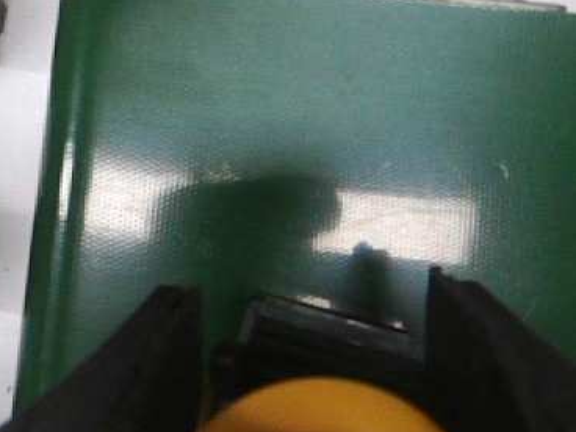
Point (450, 332) lies at roughly 11.8 cm from the camera.
Point (298, 332) lies at roughly 13.4 cm from the camera.
Point (390, 337) lies at roughly 14.8 cm from the camera.
Point (503, 224) lies at roughly 16.4 cm from the camera.
Point (41, 230) lies at roughly 16.5 cm from the camera.
Point (122, 301) lies at roughly 16.4 cm from the camera.
